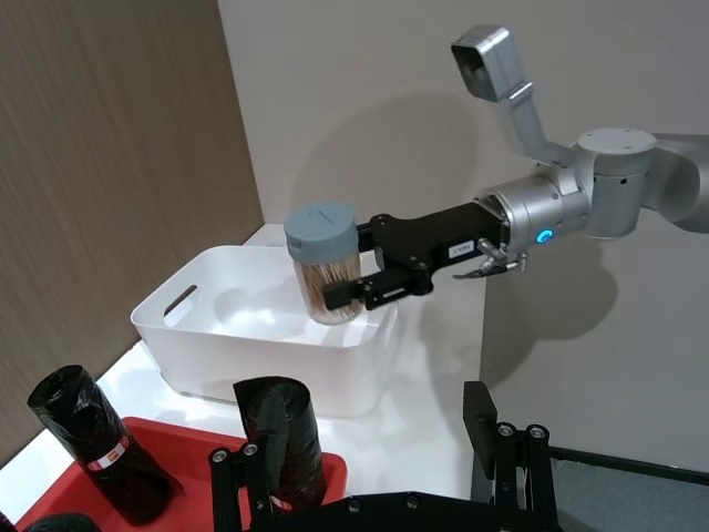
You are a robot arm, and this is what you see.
As the crow flies, the surface at (x=455, y=362) to the surface at (x=594, y=416) is 63 cm.
The distance between the camera and the surface at (x=455, y=362) comes out to 56 cm.
The camera sees the surface at (x=31, y=293) at a depth of 49 cm.
Of the surface at (x=254, y=28) and the surface at (x=7, y=343), the camera is closer to the surface at (x=7, y=343).
Relative to the camera, the surface at (x=170, y=78) sits at a depth of 68 cm.
